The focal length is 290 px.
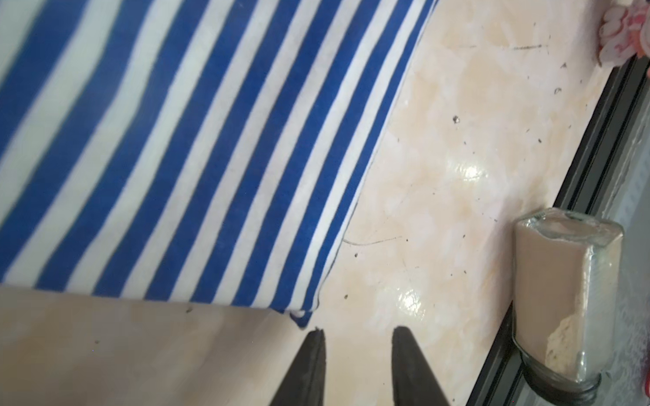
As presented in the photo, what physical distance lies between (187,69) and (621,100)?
0.291 metres

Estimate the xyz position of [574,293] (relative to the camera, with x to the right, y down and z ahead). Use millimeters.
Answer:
(133, 45, 145)

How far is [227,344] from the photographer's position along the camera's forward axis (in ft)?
0.359

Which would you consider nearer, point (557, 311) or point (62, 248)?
point (62, 248)

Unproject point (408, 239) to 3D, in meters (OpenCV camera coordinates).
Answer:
(0.040, 0.016, 0.136)

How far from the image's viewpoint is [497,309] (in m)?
0.183

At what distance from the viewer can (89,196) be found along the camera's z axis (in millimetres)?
73

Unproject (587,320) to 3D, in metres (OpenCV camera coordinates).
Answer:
(0.142, 0.059, 0.148)

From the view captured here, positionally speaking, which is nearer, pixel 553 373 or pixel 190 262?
pixel 190 262

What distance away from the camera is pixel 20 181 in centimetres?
6.8

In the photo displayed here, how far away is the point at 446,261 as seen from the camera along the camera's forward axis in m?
0.151

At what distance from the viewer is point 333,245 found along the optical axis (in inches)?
4.60

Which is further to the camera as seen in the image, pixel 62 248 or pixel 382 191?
pixel 382 191

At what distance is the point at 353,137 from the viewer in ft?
0.354

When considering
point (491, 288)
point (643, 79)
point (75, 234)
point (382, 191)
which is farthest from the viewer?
point (643, 79)

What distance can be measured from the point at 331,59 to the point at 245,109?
0.107 feet

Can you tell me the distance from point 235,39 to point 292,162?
38mm

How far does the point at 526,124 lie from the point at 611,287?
97 millimetres

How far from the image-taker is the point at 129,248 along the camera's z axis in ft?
0.275

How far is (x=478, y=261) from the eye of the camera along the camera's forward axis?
0.163m

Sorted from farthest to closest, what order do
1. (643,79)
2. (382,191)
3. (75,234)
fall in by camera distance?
(643,79) > (382,191) > (75,234)

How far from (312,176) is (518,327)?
0.171 m

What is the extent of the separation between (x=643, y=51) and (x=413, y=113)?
6.45 inches
